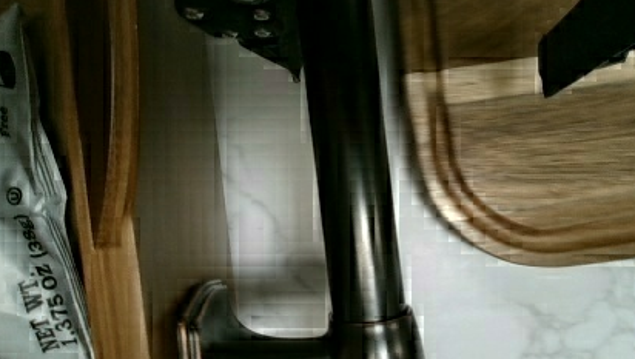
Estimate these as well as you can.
Depth of pixel x=393, y=136 from the viewer in cm? Tell me briefly.
Answer:
Roughly 21.1 cm.
Depth reading at pixel x=398, y=161 in cm? Tell me briefly.
Answer:
Roughly 21.1 cm from the viewpoint.
i need the depth for pixel x=438, y=110
Give it in cm. Tell me briefly.
Answer:
Roughly 19.6 cm from the viewpoint.
